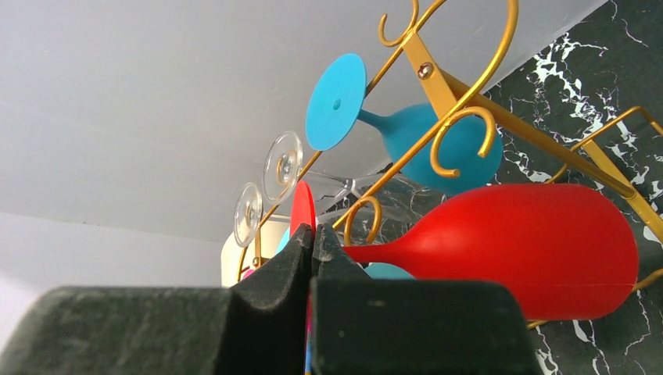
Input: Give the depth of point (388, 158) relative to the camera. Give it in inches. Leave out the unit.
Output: 28.0
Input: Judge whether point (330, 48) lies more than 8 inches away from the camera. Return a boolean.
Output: true
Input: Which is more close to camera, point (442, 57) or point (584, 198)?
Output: point (584, 198)
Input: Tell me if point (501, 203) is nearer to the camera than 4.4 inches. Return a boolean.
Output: false
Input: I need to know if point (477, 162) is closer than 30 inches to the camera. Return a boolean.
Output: true
